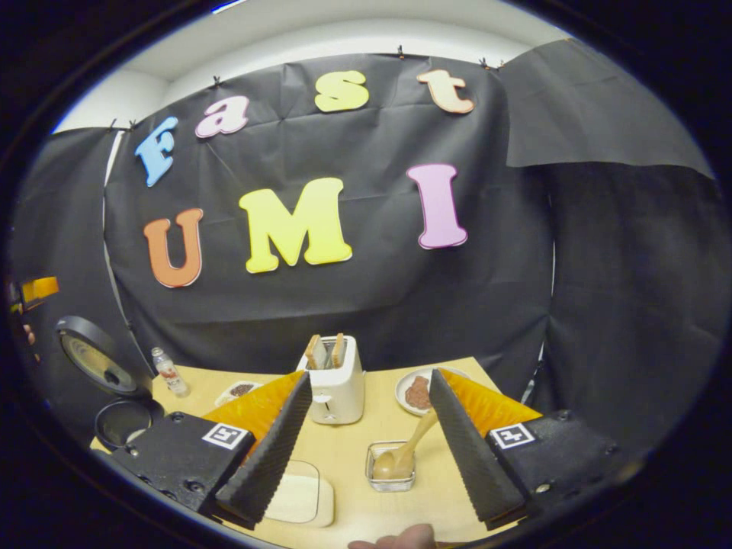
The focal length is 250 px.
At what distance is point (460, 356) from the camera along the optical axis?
83.2cm

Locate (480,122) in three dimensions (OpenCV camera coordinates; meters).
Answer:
(0.463, -0.706, 0.733)

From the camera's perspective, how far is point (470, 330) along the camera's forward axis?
2.688 ft

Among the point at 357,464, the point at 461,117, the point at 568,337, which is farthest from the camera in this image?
the point at 461,117

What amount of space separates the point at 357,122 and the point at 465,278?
29.35 inches

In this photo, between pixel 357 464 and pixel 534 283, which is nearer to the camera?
pixel 357 464

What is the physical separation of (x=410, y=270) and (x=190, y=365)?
1.000 metres

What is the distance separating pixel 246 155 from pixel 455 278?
2.946 ft

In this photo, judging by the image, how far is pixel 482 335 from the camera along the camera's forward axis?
2.695 feet

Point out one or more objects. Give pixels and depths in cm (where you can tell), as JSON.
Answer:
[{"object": "rice cooker", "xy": [121, 421]}, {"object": "chopstick holder", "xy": [390, 467]}, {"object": "wooden table", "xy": [351, 450], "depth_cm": 37.7}, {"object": "square black-and-white marker", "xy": [223, 435], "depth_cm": 5.7}, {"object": "toaster", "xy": [335, 382], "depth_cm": 43.7}]

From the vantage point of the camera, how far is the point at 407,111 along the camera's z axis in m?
0.727

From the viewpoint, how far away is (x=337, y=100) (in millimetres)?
717

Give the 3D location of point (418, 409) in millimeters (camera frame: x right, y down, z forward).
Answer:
(119, 349, 472)

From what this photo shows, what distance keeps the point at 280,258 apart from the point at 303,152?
16.83 inches

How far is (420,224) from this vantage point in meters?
0.773

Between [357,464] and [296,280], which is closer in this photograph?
[357,464]

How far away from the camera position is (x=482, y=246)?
2.572ft

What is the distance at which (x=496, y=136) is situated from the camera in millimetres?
751
